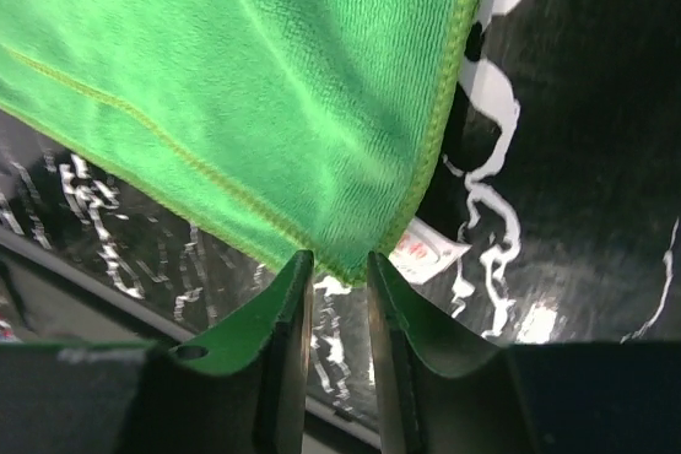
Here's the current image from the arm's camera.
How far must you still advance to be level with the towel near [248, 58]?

Close to 5.8cm.

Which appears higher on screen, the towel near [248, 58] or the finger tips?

In the picture, the towel near [248, 58] appears higher than the finger tips.

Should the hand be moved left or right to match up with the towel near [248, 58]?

Looks like left.

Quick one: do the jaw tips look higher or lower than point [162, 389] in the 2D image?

The jaw tips are higher in the 2D image.

